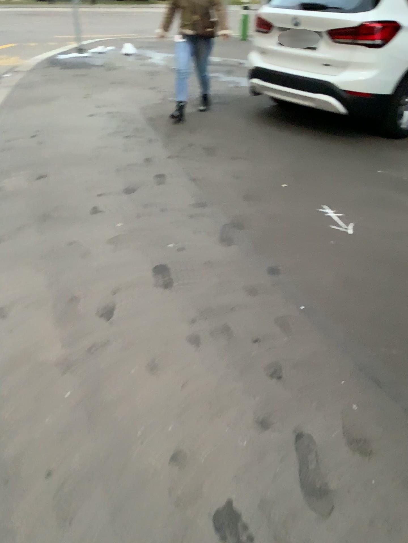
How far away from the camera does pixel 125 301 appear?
87.0 inches

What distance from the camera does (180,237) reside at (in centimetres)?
274

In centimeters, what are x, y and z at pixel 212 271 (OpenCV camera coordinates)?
(5, 3, 244)

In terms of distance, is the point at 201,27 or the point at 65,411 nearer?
the point at 65,411

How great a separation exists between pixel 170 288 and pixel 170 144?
2290 millimetres

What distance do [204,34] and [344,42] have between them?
4.77ft

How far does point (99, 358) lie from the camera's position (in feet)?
6.17

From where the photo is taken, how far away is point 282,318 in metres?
2.11

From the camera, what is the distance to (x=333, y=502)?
4.44 ft

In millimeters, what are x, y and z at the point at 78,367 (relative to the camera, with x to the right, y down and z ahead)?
(-510, 416, 1838)

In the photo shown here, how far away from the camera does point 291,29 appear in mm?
4301

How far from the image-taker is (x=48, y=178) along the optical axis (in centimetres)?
348

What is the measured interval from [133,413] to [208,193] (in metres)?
2.00

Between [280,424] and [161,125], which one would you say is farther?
[161,125]

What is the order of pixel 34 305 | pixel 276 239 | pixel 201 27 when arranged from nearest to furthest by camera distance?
1. pixel 34 305
2. pixel 276 239
3. pixel 201 27

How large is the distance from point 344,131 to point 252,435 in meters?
4.02

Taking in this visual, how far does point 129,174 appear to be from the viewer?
3566 mm

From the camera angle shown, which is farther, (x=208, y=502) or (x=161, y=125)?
(x=161, y=125)

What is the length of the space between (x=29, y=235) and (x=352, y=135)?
3463 mm

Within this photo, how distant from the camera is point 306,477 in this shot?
142 centimetres

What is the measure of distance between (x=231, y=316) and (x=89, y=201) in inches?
60.8

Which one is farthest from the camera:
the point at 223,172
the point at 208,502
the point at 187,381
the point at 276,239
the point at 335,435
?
the point at 223,172

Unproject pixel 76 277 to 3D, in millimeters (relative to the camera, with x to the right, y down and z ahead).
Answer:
(-668, 65, 2367)
